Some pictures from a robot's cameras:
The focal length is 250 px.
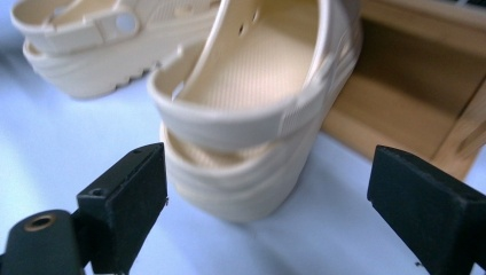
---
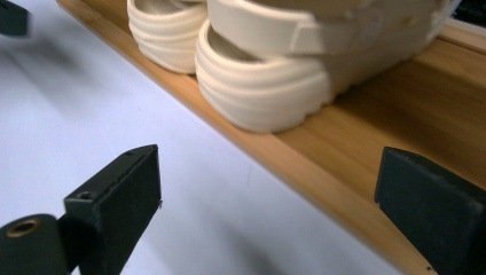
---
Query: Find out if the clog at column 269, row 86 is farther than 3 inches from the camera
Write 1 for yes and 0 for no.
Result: 1
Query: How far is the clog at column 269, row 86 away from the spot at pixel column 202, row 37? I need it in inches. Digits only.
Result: 2.3
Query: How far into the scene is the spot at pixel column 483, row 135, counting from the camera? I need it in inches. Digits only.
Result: 6.6
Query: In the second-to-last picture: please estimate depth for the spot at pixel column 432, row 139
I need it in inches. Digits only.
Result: 7.1
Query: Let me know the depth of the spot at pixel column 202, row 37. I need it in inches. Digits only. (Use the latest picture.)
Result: 6.6
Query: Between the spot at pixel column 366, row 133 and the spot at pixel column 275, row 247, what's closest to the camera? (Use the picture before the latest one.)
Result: spot at pixel column 275, row 247
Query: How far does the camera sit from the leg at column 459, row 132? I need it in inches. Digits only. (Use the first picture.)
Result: 7.1
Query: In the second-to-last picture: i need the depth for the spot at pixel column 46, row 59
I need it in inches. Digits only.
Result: 8.5
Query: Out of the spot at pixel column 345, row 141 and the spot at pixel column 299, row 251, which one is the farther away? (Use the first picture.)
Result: spot at pixel column 345, row 141
